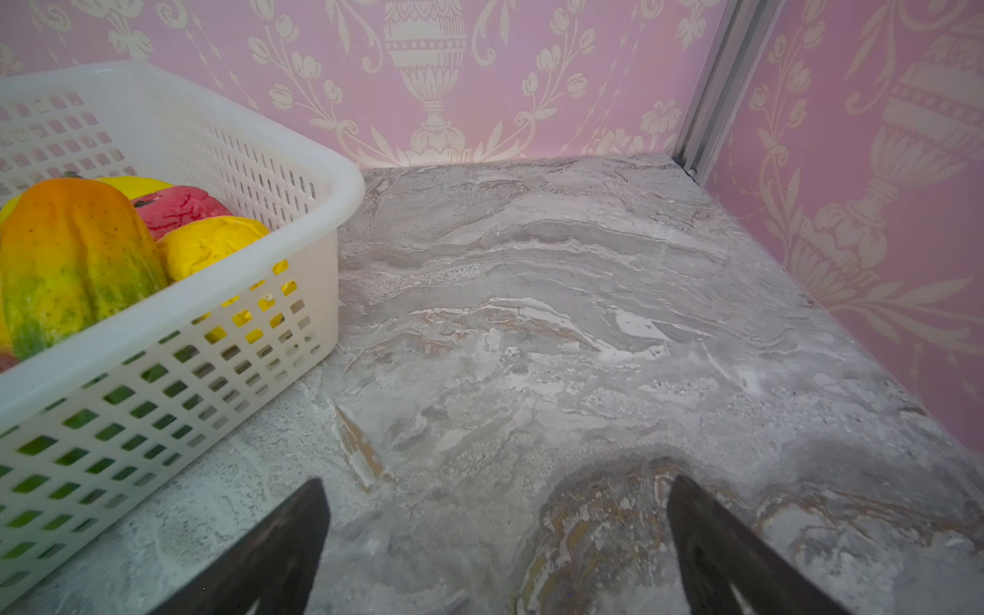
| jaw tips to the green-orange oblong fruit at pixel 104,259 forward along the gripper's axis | 10.1 cm |
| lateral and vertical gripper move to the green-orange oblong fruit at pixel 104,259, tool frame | left by 19.2 cm / up by 2.7 cm |
